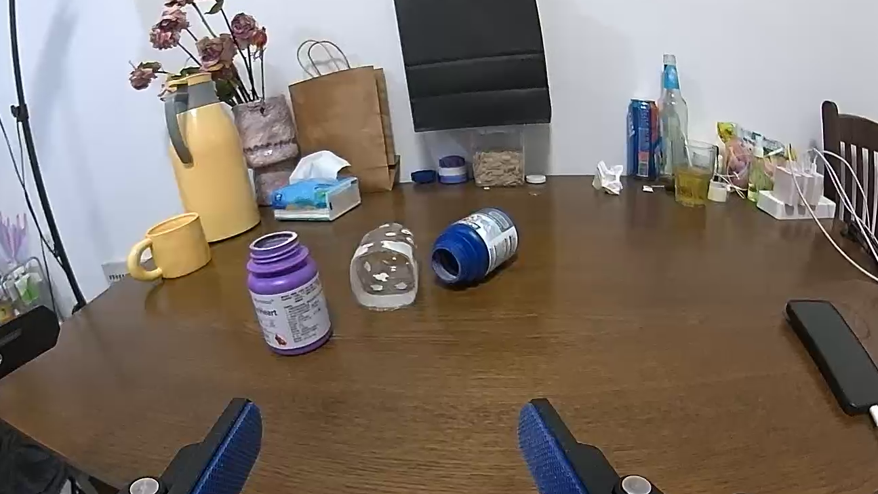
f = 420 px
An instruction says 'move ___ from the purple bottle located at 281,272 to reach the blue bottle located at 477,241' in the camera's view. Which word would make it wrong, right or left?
Left.
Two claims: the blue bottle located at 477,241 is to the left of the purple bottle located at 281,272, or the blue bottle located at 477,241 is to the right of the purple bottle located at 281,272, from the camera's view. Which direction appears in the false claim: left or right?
Left.
